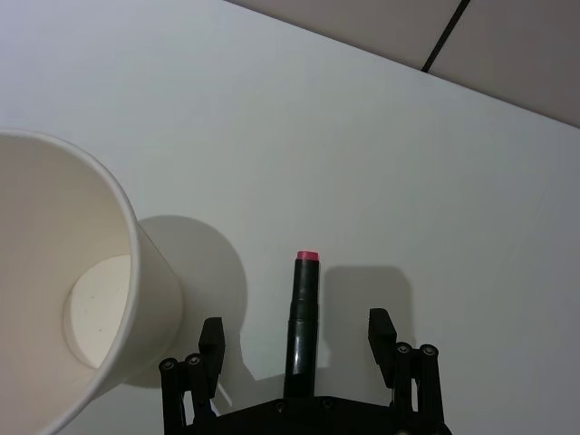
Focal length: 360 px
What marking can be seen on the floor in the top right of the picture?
A dark straight line

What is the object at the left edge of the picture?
It is a white cup.

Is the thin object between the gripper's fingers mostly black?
Yes, the thin object between the fingers is mostly black.

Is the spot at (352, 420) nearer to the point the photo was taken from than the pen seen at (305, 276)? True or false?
True.

